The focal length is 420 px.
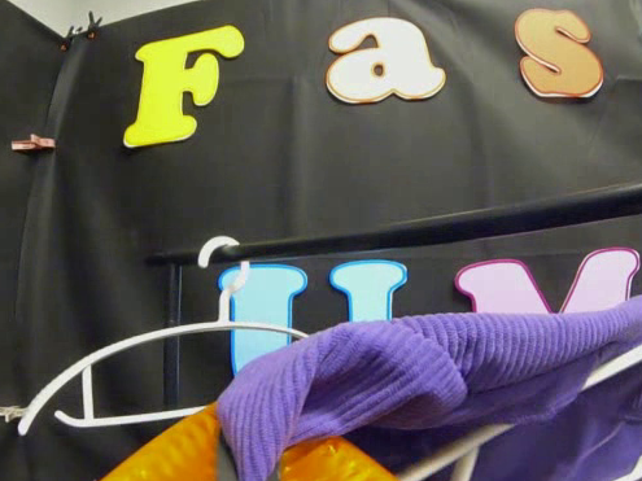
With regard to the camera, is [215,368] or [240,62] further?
[240,62]

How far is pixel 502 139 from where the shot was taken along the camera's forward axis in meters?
0.689

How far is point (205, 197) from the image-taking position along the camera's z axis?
0.775 metres

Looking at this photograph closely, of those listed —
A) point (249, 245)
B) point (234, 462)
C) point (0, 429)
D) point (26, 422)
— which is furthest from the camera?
point (0, 429)

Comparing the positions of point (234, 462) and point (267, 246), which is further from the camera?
point (267, 246)

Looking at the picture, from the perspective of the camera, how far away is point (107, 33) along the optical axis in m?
0.965

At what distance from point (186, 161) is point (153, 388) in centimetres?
53.0

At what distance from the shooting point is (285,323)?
0.680 m

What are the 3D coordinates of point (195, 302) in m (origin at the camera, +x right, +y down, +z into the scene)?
(-0.229, 0.135, 0.737)

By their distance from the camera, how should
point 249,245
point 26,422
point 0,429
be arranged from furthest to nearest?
point 0,429, point 249,245, point 26,422

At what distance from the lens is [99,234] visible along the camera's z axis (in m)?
0.805

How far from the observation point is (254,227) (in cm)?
74.5

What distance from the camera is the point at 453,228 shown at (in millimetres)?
241

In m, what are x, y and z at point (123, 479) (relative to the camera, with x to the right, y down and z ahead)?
(-0.045, 0.071, 0.080)

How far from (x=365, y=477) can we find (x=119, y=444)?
846 mm

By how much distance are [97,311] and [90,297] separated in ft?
0.138

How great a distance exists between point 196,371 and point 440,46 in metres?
0.870

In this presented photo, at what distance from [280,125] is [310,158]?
10.5 centimetres

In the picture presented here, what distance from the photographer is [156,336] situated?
31.4 cm

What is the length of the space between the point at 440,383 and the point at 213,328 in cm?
26.9

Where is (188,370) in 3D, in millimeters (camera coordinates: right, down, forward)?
(-234, 278, 707)

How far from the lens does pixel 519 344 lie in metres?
0.139

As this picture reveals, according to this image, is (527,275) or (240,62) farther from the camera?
(240,62)
